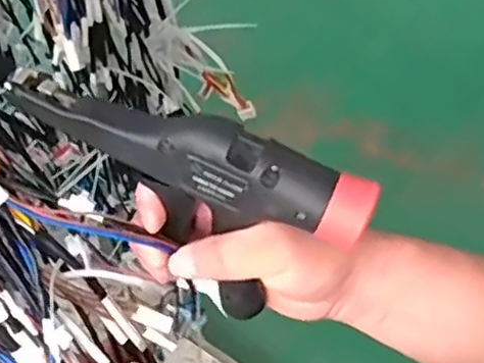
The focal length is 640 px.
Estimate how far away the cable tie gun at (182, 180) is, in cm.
36.5
